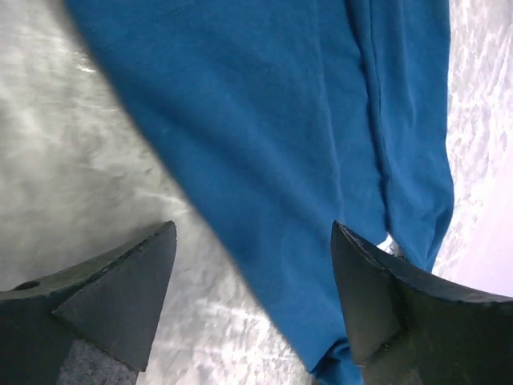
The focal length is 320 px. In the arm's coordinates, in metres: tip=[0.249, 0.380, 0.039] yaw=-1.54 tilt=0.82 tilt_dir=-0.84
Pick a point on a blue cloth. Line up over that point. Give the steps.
Blue cloth: pixel (294, 114)
Spot straight below the gripper: (225, 213)
Offset right in the image ≈ 0.046 m
Offset up in the image ≈ 0.048 m
Image right, in the arm's axes = (cos(yaw), sin(yaw)) = (cos(-1.54), sin(-1.54)) = (0.031, -1.000)
Image up, in the arm's axes = (-sin(yaw), cos(yaw)) = (1.000, 0.031)
Move = offset right · image right + offset up · image up = 0.046 · (0.031, -1.000) + 0.048 · (1.000, 0.031) = (0.049, -0.045) m
New position = tip + move = (0.249, 0.380) + (0.049, -0.045) = (0.298, 0.335) m
Distance to move = √(0.049² + (-0.045)²) = 0.067 m
Lined up before the move (within 0.02 m)? 0.067 ≥ 0.02, so no
